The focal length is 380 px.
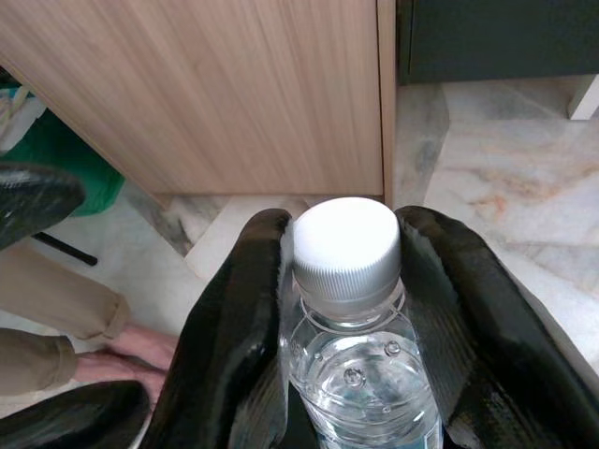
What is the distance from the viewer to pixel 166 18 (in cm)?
46.0

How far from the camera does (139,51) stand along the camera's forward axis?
517 millimetres

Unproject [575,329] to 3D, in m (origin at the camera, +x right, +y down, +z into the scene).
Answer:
(0.497, 0.192, 0.668)

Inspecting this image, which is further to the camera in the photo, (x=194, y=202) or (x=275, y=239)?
(x=194, y=202)

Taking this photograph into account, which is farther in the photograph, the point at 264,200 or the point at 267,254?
the point at 264,200

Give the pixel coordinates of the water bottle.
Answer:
(353, 345)

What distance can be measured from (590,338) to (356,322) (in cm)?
77.3

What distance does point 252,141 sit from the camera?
0.67 meters

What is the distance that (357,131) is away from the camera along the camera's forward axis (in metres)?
0.59

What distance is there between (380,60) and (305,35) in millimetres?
96

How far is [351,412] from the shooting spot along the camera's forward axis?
0.11m

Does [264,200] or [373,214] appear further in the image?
[264,200]

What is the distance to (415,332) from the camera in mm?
89

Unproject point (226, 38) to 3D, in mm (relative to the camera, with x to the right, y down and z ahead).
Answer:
(-86, -230, 476)

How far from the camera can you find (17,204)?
120 mm

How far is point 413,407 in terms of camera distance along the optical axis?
0.11 metres

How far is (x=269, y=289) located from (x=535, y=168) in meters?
0.93

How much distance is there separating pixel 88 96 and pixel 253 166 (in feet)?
0.98
